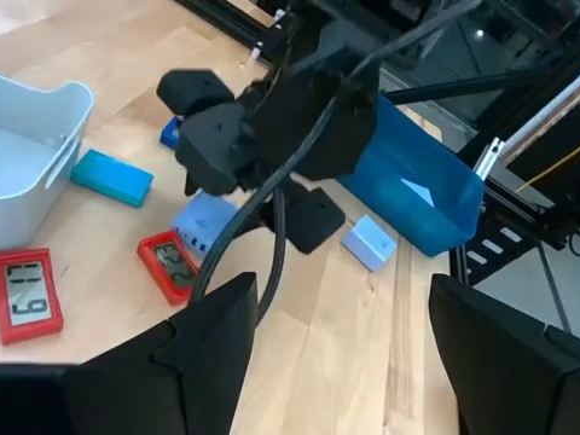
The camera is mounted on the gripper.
### Estimate the straight-line distance from the gripper tips to the red clock at (29, 314).
252 mm

